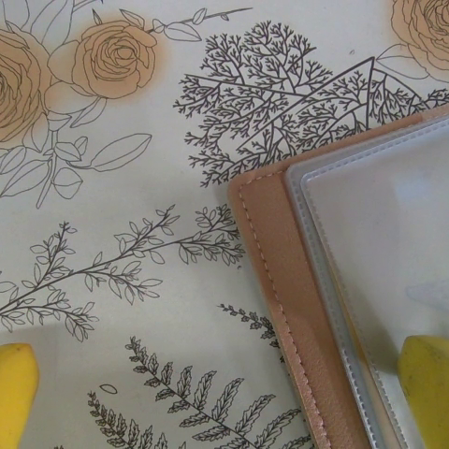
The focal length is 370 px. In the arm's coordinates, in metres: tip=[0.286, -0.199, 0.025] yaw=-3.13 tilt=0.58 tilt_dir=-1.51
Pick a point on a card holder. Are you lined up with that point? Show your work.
Card holder: pixel (308, 210)
Where the gripper would land: (218, 349)
Offset right in the picture ≈ 0.026 m
Offset up in the picture ≈ 0.040 m
Picture right, in the arm's axes = (cos(yaw), sin(yaw)) = (cos(-3.13), sin(-3.13)) = (-1.000, -0.012)
Picture up, in the arm's axes = (-sin(yaw), cos(yaw)) = (0.012, -1.000)
Move = offset right · picture right + offset up · picture up = 0.026 · (-1.000, -0.012) + 0.040 · (0.012, -1.000) = (-0.026, -0.040) m
Goal = tip + move = (0.286, -0.199) + (-0.026, -0.040) = (0.260, -0.239) m
Length of the move = √((-0.026)² + (-0.040)²) = 0.048 m
Lined up (within 0.02 m)? 0.048 ≥ 0.02, so no
